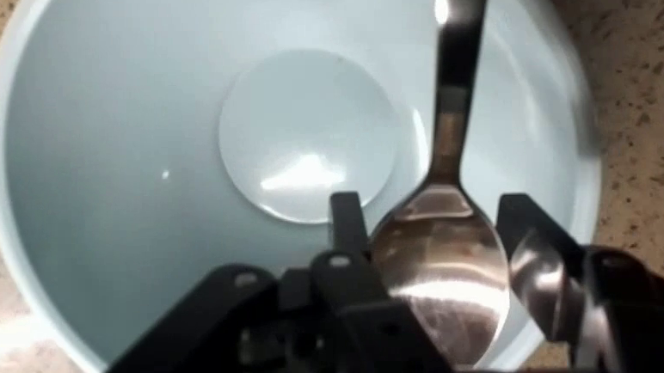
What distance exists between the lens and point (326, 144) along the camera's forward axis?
26.4cm

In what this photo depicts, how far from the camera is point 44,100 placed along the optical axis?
0.645ft

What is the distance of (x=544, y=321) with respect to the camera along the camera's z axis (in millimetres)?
143

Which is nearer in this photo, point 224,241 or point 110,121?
point 110,121

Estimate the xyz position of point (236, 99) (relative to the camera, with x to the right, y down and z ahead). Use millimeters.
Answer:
(-39, -36, 258)

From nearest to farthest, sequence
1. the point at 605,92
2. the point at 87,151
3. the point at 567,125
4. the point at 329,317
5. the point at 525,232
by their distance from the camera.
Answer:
the point at 329,317 < the point at 525,232 < the point at 567,125 < the point at 87,151 < the point at 605,92

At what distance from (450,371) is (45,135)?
163 mm

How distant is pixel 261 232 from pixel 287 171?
30 mm

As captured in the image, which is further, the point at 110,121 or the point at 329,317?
the point at 110,121

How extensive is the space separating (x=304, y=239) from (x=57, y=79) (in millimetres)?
122

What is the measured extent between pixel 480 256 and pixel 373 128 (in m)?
0.097

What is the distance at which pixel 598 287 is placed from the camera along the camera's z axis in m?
0.117

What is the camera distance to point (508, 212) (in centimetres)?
16.4

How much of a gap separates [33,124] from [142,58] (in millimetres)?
44

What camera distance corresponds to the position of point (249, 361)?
116mm

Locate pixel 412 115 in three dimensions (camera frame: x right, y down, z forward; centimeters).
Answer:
(3.3, -2.9, 25.8)

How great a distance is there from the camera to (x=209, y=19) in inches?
8.98

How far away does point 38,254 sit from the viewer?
0.673 ft

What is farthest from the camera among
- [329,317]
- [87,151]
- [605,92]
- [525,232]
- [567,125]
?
[605,92]

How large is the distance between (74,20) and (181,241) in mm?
102

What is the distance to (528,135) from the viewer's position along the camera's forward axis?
0.676 feet

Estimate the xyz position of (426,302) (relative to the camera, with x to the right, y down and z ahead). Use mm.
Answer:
(27, 33, 180)
